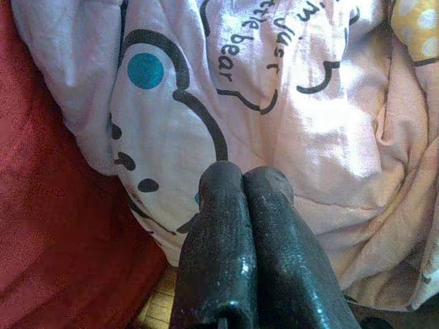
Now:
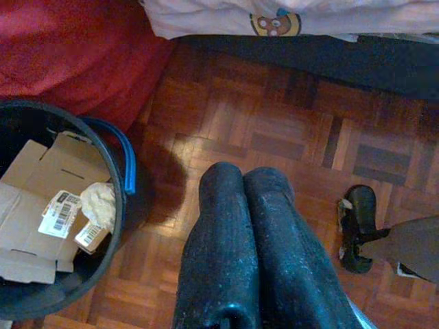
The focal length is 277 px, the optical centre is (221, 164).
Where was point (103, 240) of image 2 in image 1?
out of view
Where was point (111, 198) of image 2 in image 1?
out of view
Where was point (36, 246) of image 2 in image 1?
out of view
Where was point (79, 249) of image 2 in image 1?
out of view
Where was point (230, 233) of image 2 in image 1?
on the gripper
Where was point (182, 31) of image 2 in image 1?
hidden
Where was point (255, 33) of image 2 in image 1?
hidden
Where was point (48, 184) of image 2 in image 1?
out of view
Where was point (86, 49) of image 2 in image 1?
[76, 299]
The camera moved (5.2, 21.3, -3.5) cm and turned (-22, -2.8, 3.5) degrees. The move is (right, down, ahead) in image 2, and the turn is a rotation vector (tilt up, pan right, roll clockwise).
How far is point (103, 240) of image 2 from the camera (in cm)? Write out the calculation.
In image 1: out of view, so can't triangulate
Depth ≈ 49.6 cm
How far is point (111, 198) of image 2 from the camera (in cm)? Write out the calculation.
In image 1: out of view, so can't triangulate
Depth ≈ 47.8 cm
